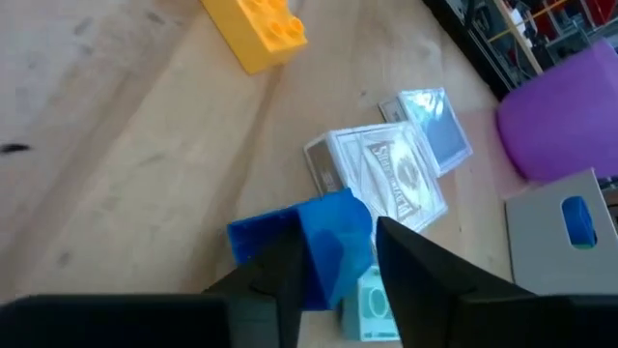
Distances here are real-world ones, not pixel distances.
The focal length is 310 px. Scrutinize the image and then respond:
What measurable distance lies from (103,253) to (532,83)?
50.0 centimetres

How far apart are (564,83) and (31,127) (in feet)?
1.590

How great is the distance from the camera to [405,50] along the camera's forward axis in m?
0.298

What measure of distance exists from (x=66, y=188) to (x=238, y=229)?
5.0cm

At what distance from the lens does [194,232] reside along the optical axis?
0.355ft

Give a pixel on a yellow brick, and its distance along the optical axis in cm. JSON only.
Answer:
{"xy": [259, 29], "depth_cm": 13.6}

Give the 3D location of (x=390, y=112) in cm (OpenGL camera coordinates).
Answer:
(5.5, 4.4, -21.9)

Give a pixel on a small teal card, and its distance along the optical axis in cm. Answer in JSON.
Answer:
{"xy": [372, 304], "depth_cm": 13.8}

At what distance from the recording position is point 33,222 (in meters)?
0.081

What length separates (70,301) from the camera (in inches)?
1.35

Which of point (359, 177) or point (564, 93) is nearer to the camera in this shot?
point (359, 177)

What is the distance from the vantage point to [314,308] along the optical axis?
0.092m

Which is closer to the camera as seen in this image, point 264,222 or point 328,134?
point 264,222

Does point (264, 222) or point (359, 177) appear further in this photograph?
point (359, 177)

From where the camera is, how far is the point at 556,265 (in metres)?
0.267

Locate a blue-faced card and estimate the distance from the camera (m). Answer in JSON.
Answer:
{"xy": [436, 124], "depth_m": 0.239}

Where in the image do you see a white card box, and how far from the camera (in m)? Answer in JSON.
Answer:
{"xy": [386, 179], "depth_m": 0.165}

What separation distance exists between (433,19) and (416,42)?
106 mm

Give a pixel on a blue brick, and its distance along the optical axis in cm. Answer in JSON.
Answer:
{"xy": [324, 247], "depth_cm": 9.3}

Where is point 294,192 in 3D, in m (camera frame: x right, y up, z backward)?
(-0.008, -0.008, -0.145)

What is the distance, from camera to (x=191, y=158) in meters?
0.117

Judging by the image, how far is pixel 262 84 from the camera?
154 mm
